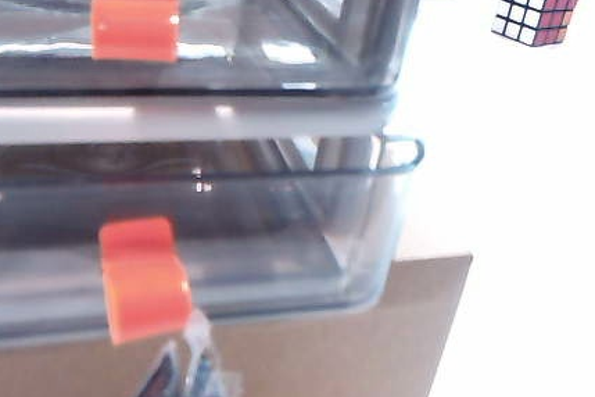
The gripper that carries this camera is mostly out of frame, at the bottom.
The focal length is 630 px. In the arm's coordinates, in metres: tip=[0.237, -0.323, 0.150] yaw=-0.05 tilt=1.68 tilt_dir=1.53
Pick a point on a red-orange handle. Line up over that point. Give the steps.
Red-orange handle: pixel (146, 281)
Going straight down, the gripper lands: below the image
Offset right in the image ≈ -0.013 m
Offset up in the image ≈ 0.055 m
Image right, in the arm's axes = (cos(yaw), sin(yaw)) = (cos(-0.05), sin(-0.05)) = (0.999, -0.050)
Image up, in the arm's axes = (-sin(yaw), cos(yaw)) = (0.050, 0.999)
Move = offset right × image right + offset up × image up = -0.013 × (0.999, -0.050) + 0.055 × (0.050, 0.999) = (-0.010, 0.056) m
New position = tip + move = (0.237, -0.323) + (-0.010, 0.056) = (0.227, -0.267) m
Distance to move = √((-0.010)² + 0.056²) = 0.057 m
Lined up to begin with (within 0.02 m)? 0.057 ≥ 0.02, so no
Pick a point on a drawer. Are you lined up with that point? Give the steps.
Drawer: pixel (114, 203)
Going straight down, the gripper lands: below the image
Offset right in the image ≈ -0.023 m
Offset up in the image ≈ 0.067 m
Image right, in the arm's axes = (cos(yaw), sin(yaw)) = (cos(-0.05), sin(-0.05)) = (0.999, -0.050)
Image up, in the arm's axes = (-sin(yaw), cos(yaw)) = (0.050, 0.999)
Move = offset right × image right + offset up × image up = -0.023 × (0.999, -0.050) + 0.067 × (0.050, 0.999) = (-0.020, 0.068) m
New position = tip + move = (0.237, -0.323) + (-0.020, 0.068) = (0.217, -0.255) m
Distance to move = √((-0.020)² + 0.068²) = 0.071 m
Lined up (within 0.02 m)? 0.071 ≥ 0.02, so no
